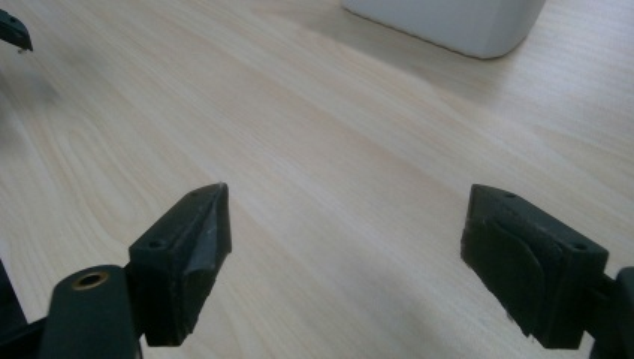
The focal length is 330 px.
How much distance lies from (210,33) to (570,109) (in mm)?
267

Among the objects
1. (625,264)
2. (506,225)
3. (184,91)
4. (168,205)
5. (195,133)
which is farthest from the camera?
(184,91)

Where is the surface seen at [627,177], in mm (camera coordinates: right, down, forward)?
(156, -1, 162)

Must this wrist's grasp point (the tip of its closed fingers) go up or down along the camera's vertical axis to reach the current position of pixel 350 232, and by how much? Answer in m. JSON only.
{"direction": "down", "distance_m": 0.020}

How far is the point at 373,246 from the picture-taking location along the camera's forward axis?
0.158 meters

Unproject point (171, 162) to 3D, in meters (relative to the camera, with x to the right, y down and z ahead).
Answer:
(-0.090, -0.011, 0.202)

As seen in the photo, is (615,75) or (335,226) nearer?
(335,226)

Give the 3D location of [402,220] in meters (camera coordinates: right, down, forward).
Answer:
(0.044, 0.021, 0.163)

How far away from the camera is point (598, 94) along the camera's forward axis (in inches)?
7.56

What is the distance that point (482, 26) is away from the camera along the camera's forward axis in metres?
0.197

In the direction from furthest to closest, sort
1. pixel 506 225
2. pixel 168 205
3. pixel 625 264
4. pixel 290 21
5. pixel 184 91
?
pixel 290 21 > pixel 184 91 > pixel 168 205 > pixel 625 264 > pixel 506 225

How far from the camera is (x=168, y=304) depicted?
0.066 metres

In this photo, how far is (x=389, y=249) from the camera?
15.6 centimetres

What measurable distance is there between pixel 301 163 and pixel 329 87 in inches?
2.55

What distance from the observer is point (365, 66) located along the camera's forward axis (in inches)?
9.03

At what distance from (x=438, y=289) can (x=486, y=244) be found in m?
0.065

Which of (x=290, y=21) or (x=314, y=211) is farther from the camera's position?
(x=290, y=21)

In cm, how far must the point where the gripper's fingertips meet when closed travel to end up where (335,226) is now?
5.6

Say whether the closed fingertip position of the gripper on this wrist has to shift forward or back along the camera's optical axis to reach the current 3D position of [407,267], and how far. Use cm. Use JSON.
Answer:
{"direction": "forward", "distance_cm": 3.8}

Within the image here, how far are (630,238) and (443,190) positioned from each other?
82 mm

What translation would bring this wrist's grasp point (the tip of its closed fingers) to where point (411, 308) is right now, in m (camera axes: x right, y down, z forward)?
(0.033, 0.050, 0.028)

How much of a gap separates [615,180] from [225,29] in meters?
0.285

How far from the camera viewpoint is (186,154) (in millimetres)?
204

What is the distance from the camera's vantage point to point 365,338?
137 mm

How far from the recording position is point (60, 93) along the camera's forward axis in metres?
0.254

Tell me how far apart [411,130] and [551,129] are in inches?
3.03

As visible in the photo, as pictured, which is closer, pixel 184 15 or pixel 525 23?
pixel 525 23
